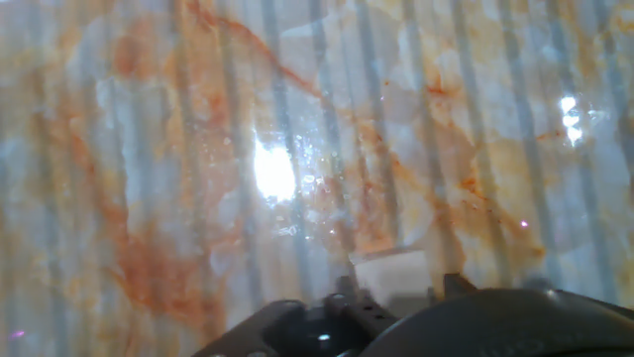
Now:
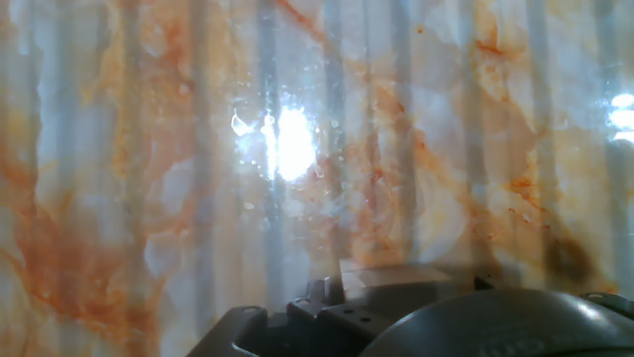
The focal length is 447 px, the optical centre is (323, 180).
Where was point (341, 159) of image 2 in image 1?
[341, 178]
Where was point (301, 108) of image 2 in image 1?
[310, 145]
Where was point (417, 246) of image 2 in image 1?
[401, 234]
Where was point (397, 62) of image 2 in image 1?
[373, 107]
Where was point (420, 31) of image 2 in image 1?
[387, 83]
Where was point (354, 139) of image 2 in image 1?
[349, 163]
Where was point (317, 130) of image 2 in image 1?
[322, 159]
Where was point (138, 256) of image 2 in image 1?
[205, 262]
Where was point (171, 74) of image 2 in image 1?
[216, 132]
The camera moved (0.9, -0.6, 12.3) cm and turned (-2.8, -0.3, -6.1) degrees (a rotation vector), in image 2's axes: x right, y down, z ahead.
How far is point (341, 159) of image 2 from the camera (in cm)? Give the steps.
In image 1: (341, 178)
Lens distortion: small
Corrected for the turn = (341, 178) rotated by (2.8, 0.3, 6.1) degrees = (345, 158)
Shift in x = 345 − 341 = 4 px, too small to triangulate
Depth by eye ≈ 29.7 cm
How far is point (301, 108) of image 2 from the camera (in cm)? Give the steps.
In image 1: (310, 145)
Lens distortion: small
Corrected for the turn = (310, 145) rotated by (2.8, 0.3, 6.1) degrees = (317, 122)
Shift in x = 317 − 301 = 16 px
Pixels from centre = 317 − 323 = -6 px
Depth = (focal length × move right − pixels from centre × move ahead) / shift = (447 × 0.9 − (-6) × 12.3) / 16 = (402.3 − (-73.8)) / 16 = 476.1 / 16 = 29.8 cm
